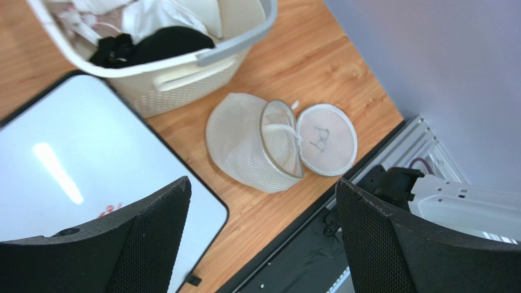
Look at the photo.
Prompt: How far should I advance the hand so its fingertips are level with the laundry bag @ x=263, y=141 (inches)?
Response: 6.9 in more.

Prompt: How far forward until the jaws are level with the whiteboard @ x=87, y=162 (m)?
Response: I'd say 0.082 m.

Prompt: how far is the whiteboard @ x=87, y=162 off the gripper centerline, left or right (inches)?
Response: Roughly 7.3 in left.

